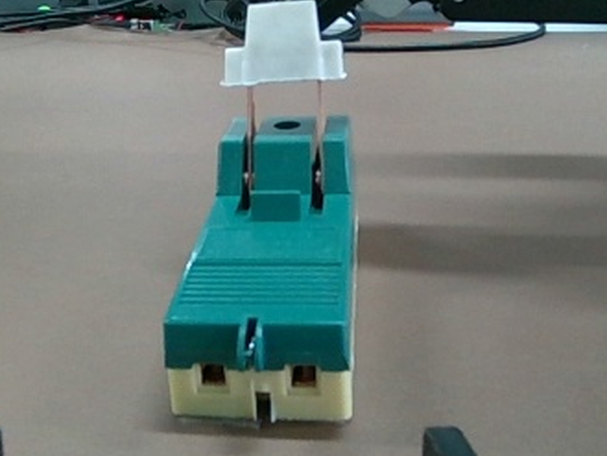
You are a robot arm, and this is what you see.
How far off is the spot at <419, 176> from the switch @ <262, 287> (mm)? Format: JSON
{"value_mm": 163}
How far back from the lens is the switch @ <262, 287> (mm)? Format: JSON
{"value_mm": 178}
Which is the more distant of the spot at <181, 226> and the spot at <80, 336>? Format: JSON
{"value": "spot at <181, 226>"}
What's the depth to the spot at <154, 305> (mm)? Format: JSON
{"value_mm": 226}
